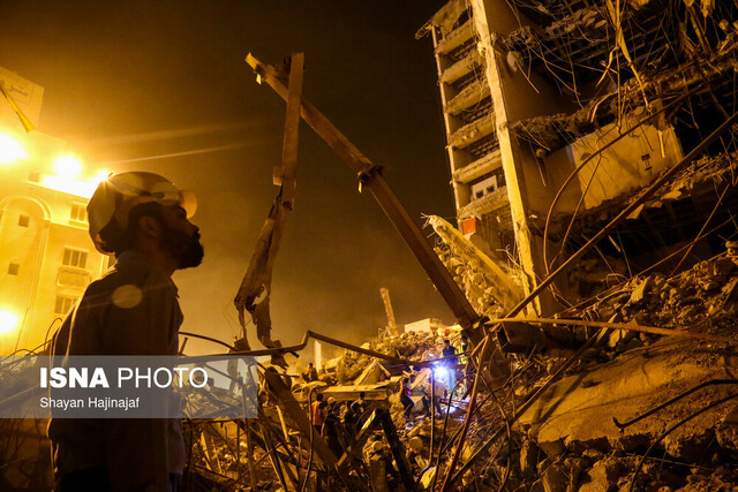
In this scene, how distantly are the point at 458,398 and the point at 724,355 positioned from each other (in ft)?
29.7

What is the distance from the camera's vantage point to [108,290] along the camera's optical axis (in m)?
1.70

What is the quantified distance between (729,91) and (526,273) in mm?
6527

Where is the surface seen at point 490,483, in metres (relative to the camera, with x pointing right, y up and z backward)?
(1.28, -2.51, -4.25)

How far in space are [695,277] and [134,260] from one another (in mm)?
6519

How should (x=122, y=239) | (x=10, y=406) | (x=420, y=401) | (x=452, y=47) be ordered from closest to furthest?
1. (x=122, y=239)
2. (x=10, y=406)
3. (x=420, y=401)
4. (x=452, y=47)

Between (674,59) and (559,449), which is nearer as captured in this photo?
(559,449)

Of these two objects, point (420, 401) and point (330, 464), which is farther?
point (420, 401)

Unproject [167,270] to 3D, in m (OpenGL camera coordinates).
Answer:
(-1.04, -0.13, -2.08)

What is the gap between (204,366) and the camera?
10.8 feet

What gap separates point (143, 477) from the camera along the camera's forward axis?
141 centimetres

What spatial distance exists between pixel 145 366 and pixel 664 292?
237 inches

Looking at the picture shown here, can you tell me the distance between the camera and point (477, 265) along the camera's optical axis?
13781 mm

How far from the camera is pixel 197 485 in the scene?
13.4ft

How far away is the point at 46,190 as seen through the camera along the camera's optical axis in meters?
26.3

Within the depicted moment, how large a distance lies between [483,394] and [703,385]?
5.28 metres

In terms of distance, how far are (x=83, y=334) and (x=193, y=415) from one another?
3.34 meters

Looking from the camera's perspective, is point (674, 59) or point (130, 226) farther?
point (674, 59)

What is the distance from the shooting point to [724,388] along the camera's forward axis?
289 centimetres

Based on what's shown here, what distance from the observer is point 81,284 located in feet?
86.3

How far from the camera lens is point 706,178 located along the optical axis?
8.81 metres

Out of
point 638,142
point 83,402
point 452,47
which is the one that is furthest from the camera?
point 452,47

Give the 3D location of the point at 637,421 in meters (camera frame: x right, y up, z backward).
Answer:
(2.01, -1.32, -3.02)
